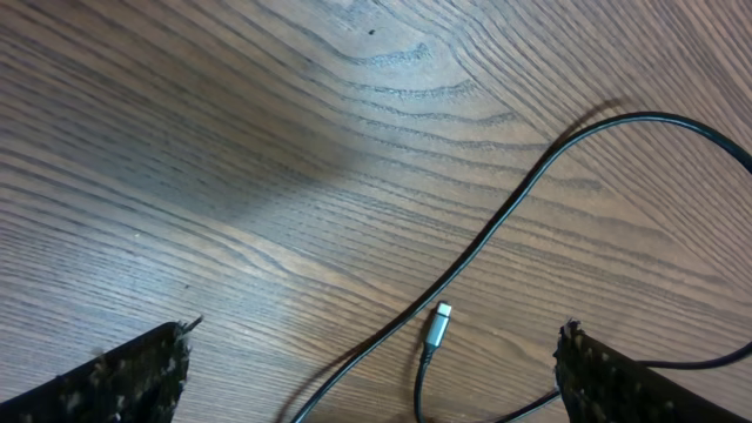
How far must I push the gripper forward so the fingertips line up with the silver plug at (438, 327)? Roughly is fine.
Approximately 5 inches.
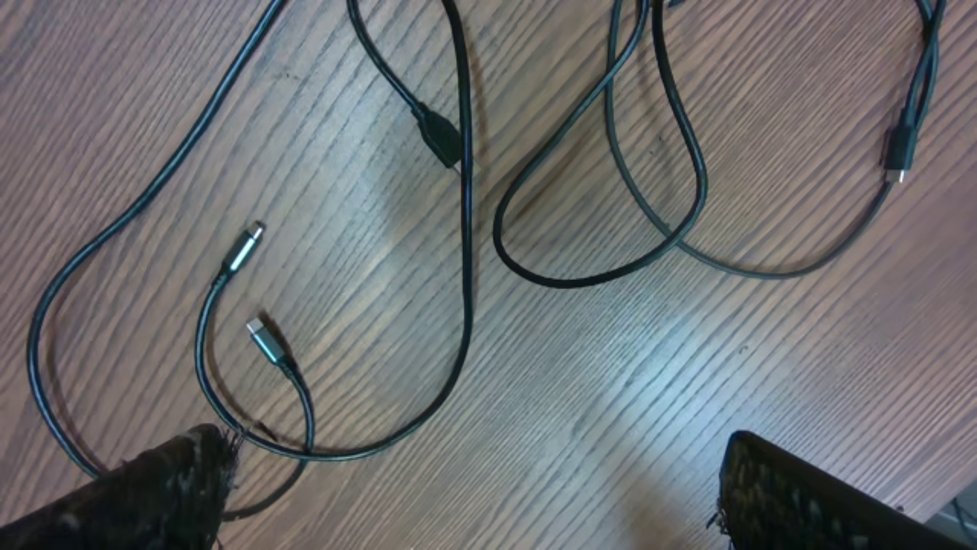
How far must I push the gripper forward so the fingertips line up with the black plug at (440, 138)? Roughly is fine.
Approximately 8 inches.
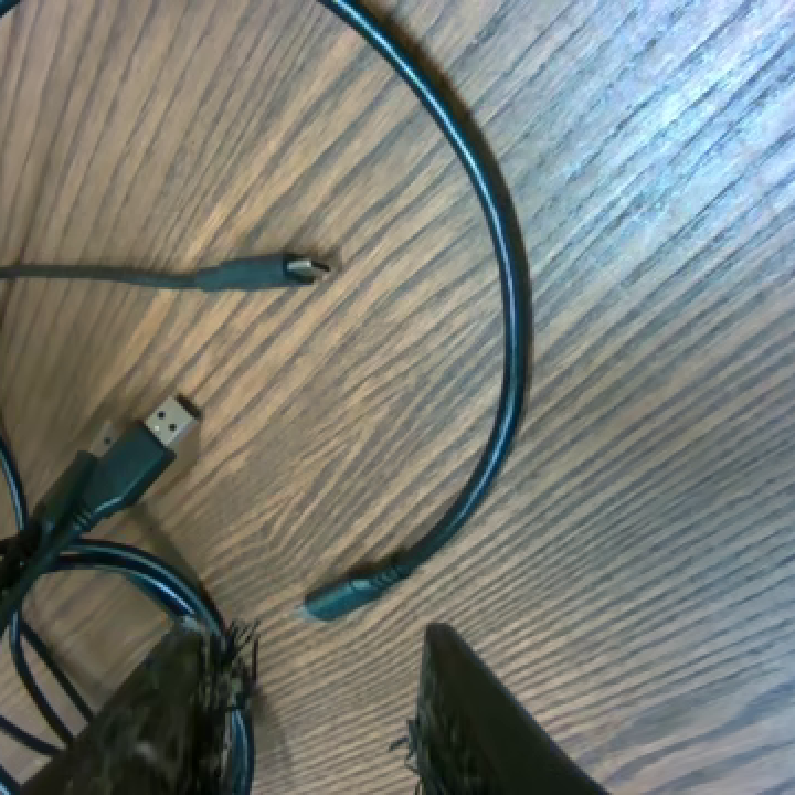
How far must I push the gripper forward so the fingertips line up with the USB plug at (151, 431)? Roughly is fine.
Approximately 5 inches.
